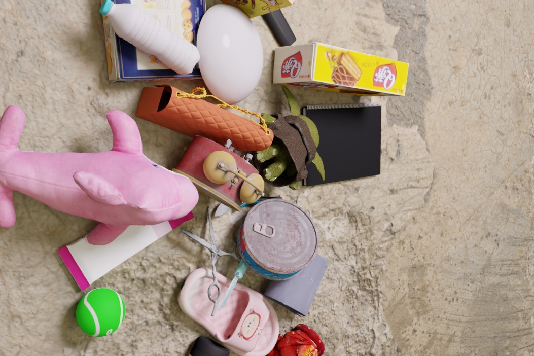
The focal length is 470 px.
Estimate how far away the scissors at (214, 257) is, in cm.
73.7
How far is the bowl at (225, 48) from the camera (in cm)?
70.7
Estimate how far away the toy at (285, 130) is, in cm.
77.4
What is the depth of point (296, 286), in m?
0.806
